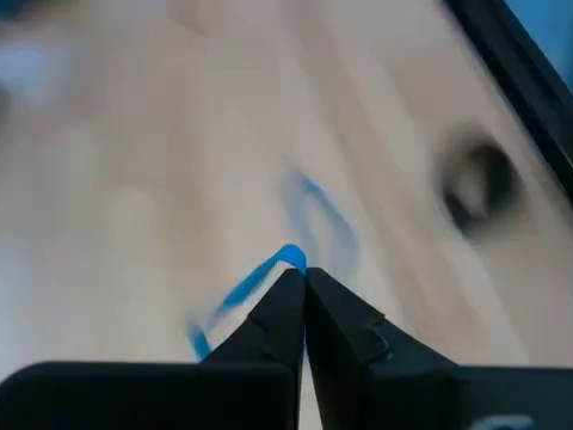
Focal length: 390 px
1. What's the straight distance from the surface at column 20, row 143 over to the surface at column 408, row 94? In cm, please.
33.2 cm.
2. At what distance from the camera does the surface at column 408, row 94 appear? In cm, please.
23.5 cm.
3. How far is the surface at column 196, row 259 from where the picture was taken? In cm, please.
24.7 cm.
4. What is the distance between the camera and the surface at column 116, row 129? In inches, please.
11.9 in.
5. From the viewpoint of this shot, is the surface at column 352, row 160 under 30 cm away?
Yes.
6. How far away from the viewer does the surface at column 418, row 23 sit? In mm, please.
247 mm.
